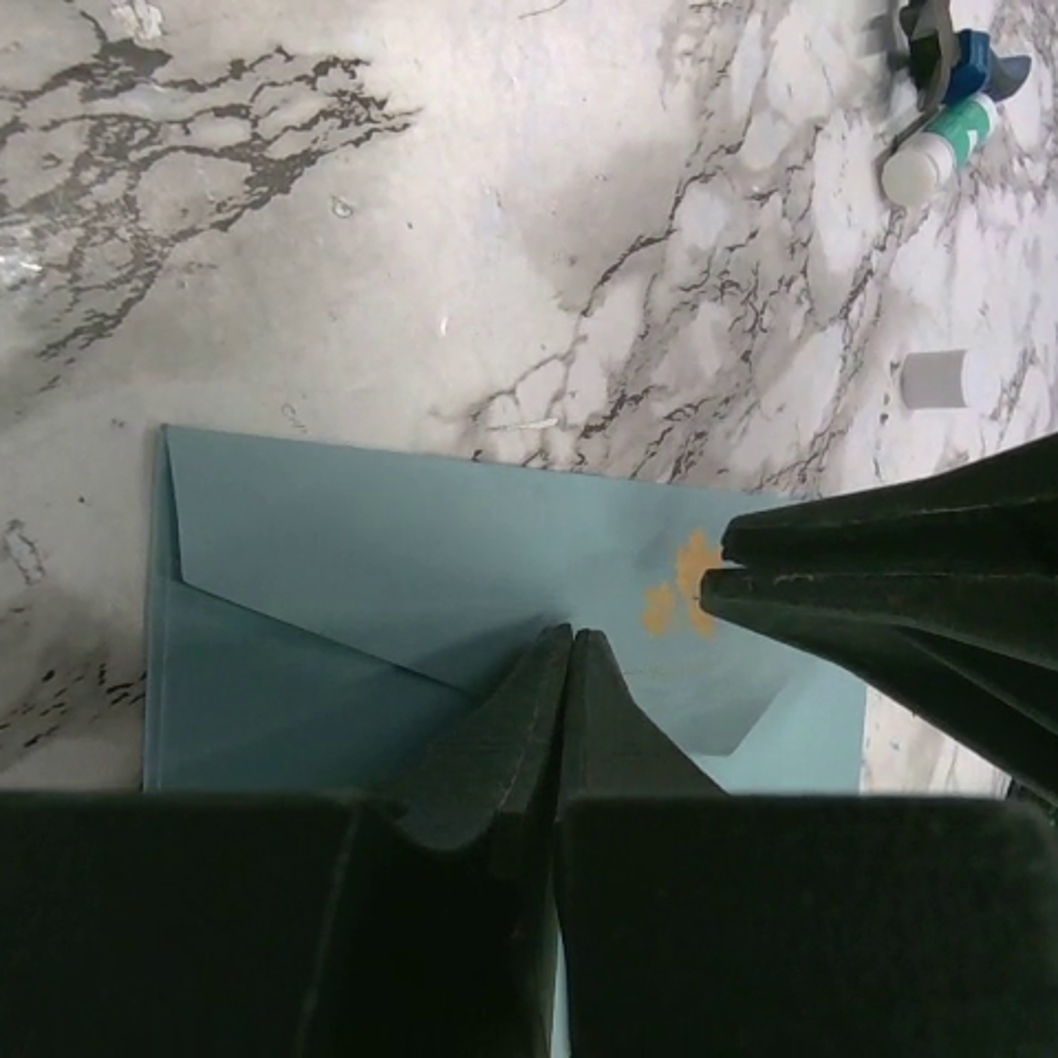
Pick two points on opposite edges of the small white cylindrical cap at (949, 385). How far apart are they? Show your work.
Physical span ~ 1.9 cm
Opposite edges: (948, 408), (951, 351)
Apparent span = sqrt((951 - 948)**2 + (408 - 351)**2) = 57 px
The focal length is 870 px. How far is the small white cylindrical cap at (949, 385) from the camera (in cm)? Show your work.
Distance from the camera = focal length * physical span / apparent span = 870 * 1.9 / 57 = 29.0 cm
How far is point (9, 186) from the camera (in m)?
0.085
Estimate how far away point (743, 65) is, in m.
0.201
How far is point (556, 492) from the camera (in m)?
0.153
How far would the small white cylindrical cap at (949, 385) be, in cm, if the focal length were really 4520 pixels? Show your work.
Distance from the camera = focal length * physical span / apparent span = 4520 * 1.9 / 57 = 150.7 cm
